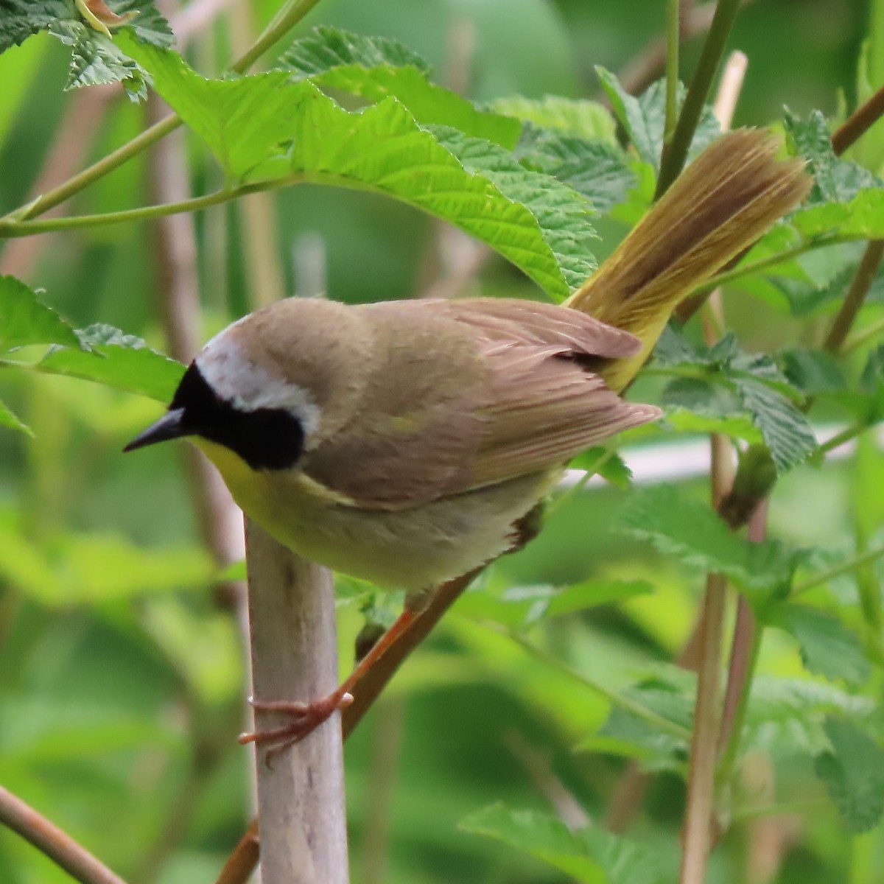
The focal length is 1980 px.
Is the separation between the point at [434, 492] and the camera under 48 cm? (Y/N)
Y.

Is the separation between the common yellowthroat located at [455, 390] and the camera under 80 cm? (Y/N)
Y.

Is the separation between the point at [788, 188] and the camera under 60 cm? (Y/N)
Y.

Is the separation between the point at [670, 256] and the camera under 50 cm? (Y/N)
Y.

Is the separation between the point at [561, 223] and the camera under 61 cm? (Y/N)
Y.

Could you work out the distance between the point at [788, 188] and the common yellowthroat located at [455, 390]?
The distance is about 6.7 cm.

